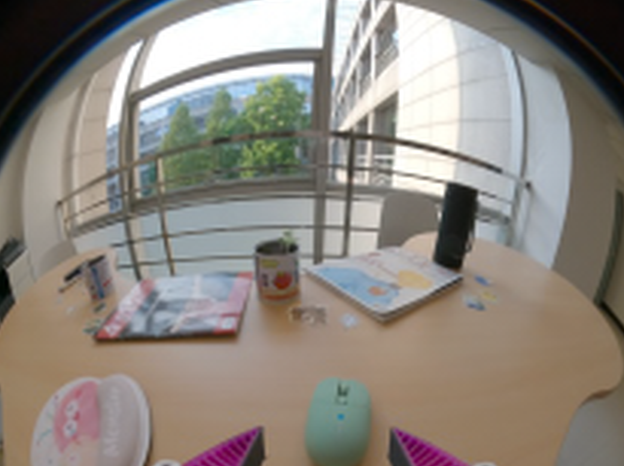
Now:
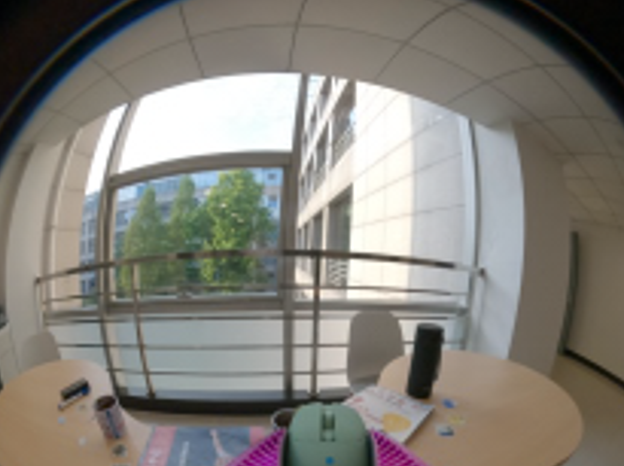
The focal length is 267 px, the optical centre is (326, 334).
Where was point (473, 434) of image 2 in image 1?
[507, 316]
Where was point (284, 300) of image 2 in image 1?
[316, 181]
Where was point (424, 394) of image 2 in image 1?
[453, 264]
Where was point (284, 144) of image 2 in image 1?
[314, 41]
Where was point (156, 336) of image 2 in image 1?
[181, 223]
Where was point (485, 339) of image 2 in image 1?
[527, 254]
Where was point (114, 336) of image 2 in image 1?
[138, 231]
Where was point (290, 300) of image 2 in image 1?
[323, 181]
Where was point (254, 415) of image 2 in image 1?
hidden
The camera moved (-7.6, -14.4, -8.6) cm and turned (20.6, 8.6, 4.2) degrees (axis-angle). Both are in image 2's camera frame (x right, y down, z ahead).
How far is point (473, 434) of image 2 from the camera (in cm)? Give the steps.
In image 1: (507, 316)
Lens distortion: too large to triangulate
Depth by eye ≈ 55.7 cm
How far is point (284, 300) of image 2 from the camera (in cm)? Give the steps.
In image 1: (316, 181)
Lens distortion: too large to triangulate
Depth by eye ≈ 182.8 cm
